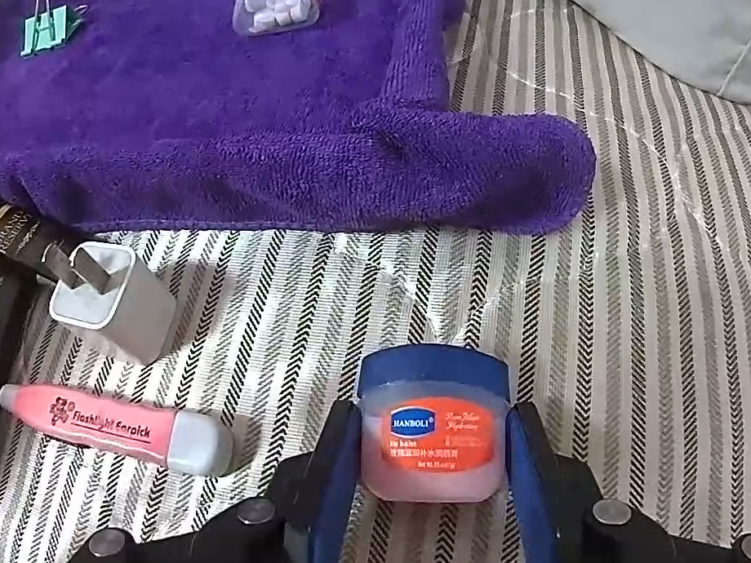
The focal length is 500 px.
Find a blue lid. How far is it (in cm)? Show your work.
Position in the image: (457, 365)
Edges: (360, 368), (508, 375)
Size in the image = sqrt((508 - 360)^2 + (375 - 368)^2) = 148 px
Real size: about 3.5 cm
Depth = focal length * real size / size in the image = 500 * 3.5 / 148 = 11.8 cm
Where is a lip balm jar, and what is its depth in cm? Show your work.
Position in the image: (434, 405)
Edges: (433, 344), (433, 502)
Size in the image = 502 - 344 = 158 px
Real size: about 3.6 cm
Depth = focal length * real size / size in the image = 500 * 3.6 / 158 = 11.4 cm
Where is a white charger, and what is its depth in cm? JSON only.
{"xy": [108, 295], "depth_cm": 11.4}
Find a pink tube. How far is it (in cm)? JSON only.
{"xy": [185, 442], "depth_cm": 11.2}
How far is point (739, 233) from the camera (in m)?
0.155
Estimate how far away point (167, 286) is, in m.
0.146
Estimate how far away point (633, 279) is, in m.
0.146
